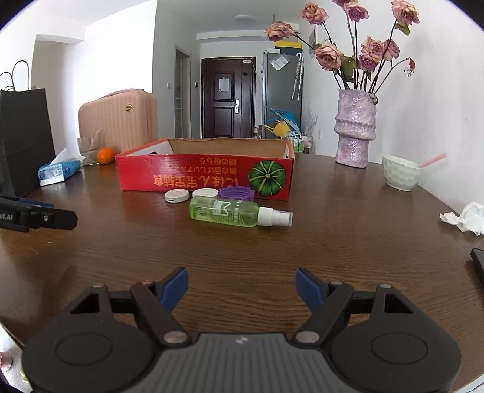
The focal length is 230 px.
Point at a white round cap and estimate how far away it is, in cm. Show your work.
Location: (174, 195)
Edge pixels: (164, 197), (189, 194)
Size in pixels = √((189 − 164)² + (197 − 194)²) = 25 px
Physical size ≈ 4.0 cm
Distance = focal length × physical size ÷ size in pixels = 230 × 4.0 ÷ 25 = 36.8 cm
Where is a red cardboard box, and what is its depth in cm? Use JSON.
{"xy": [162, 165], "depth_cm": 36.3}
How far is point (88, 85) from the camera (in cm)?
234.8
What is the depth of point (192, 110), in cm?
410.0
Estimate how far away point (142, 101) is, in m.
0.62
